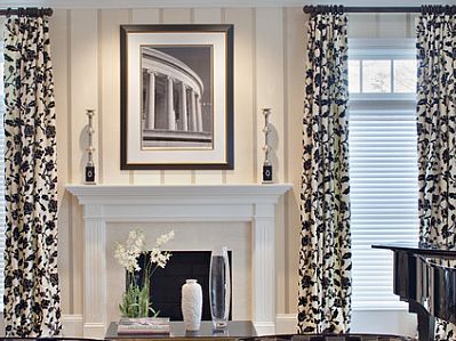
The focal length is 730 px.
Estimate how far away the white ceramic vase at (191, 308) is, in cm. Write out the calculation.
Opposite edges: (191, 279), (191, 331)
Real size ≈ 32.2 cm
Size in pixels = 331 - 279 = 52 px
Depth = focal length · real size / size in pixels = 730 · 32.2 / 52 = 452.0 cm
